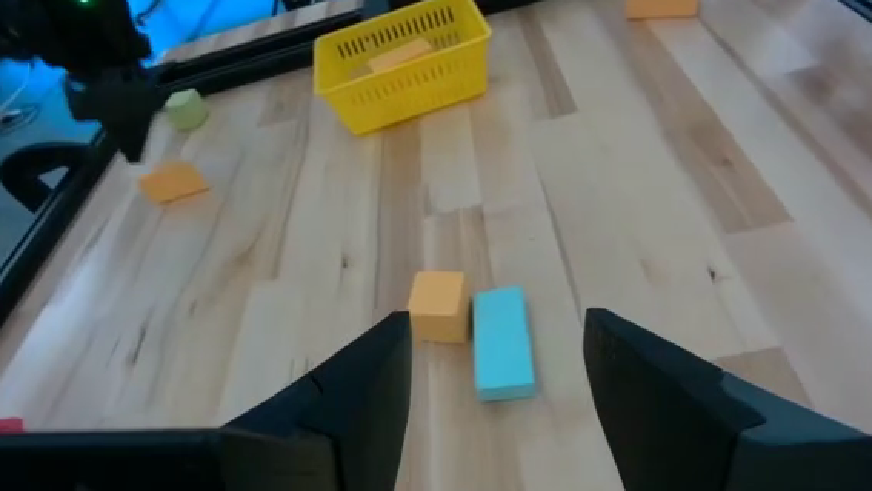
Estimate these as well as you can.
<question>Suppose the yellow-green block at <185, 110> gets towed away from the light-blue bar. Which side of the yellow-green block at <185, 110> is at the back, right or left?</question>
<answer>Right</answer>
<question>If the robot pushed the orange cube at <439, 303> sideways toward the yellow-green block at <185, 110>, would it push to the right or left, as seen by the camera?</question>
<answer>Left</answer>
<question>Scanning this photo from top to bottom, which do you reach first, the yellow-green block at <185, 110> or the light-blue bar?</question>
<answer>The yellow-green block</answer>
<question>If y increases upward from the bottom of the image, is the y of the yellow-green block at <185, 110> minus the y of the light-blue bar positive or negative?</question>
<answer>Positive</answer>
<question>Would a camera move just long enough to touch the yellow-green block at <185, 110> be too short to touch the light-blue bar?</question>
<answer>No</answer>
